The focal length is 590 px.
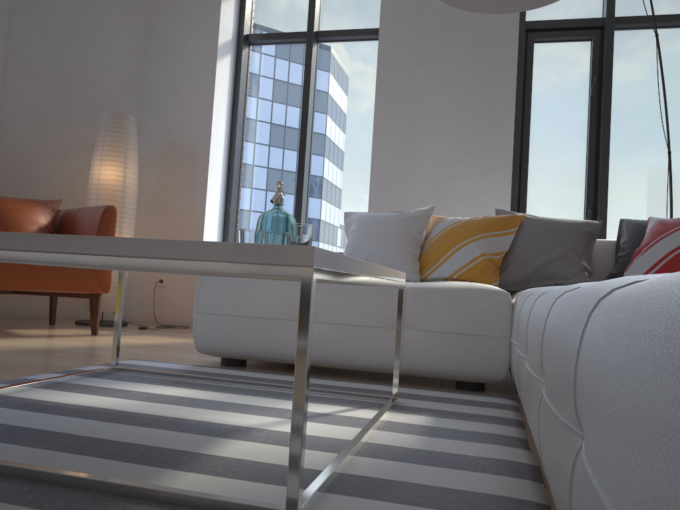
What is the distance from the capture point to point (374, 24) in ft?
16.0

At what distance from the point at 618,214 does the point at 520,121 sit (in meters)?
1.00

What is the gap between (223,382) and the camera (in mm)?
2101

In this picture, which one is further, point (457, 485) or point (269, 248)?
point (457, 485)

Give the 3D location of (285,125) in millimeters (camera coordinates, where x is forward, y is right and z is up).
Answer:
(5011, -466, 1105)

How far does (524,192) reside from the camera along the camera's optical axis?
4454 mm

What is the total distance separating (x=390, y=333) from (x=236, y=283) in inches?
27.7

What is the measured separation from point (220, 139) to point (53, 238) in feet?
12.8

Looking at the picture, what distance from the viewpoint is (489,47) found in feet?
13.7

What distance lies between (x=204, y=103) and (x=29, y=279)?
2068 mm

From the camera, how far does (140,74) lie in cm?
483

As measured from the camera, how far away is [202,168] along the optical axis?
4.65 metres

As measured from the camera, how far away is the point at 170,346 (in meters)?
3.24

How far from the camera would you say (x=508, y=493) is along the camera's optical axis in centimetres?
112

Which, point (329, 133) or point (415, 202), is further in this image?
point (329, 133)

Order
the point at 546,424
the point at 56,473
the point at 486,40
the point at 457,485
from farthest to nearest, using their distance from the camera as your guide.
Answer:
the point at 486,40 → the point at 457,485 → the point at 56,473 → the point at 546,424

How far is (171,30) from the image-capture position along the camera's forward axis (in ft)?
15.8

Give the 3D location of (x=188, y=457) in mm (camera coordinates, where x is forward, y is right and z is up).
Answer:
(1217, -312, -419)

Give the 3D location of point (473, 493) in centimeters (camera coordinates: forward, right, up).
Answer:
(111, 25, -45)

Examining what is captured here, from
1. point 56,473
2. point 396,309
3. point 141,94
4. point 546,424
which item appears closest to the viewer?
point 546,424

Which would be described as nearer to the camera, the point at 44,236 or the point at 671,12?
the point at 44,236

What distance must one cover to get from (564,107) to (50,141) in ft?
12.8

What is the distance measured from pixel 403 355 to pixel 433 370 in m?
0.13
